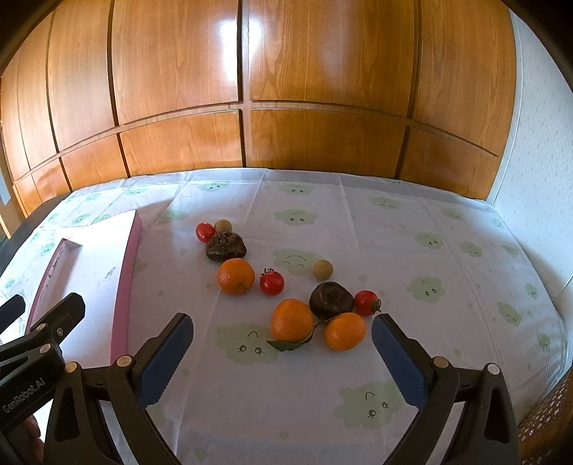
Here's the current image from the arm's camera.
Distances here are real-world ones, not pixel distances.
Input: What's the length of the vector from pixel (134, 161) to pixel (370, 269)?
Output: 64.7 cm
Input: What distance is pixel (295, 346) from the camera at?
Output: 18.5 cm
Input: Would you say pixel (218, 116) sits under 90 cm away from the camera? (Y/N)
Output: Y
